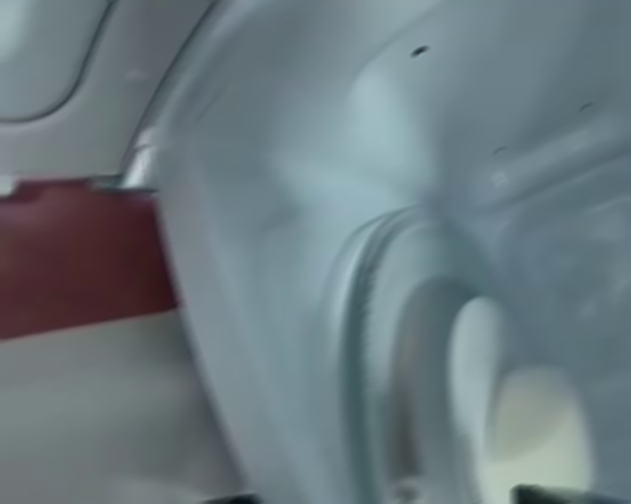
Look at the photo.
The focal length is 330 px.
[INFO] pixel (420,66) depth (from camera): 118 mm
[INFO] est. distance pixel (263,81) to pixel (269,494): 107 mm
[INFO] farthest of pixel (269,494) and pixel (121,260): pixel (121,260)
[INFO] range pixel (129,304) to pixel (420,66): 133 mm
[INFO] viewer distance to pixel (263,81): 84 mm
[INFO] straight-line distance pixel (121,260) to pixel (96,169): 32 mm
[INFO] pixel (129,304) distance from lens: 108 mm
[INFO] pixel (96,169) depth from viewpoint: 99 mm
